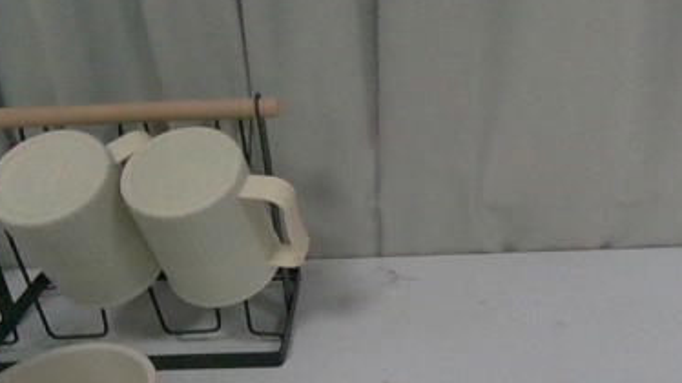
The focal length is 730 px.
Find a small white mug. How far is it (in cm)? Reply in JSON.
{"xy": [194, 196], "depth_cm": 42.6}
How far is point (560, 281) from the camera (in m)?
0.615
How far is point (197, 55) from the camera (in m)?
0.518
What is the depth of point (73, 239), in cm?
43.5
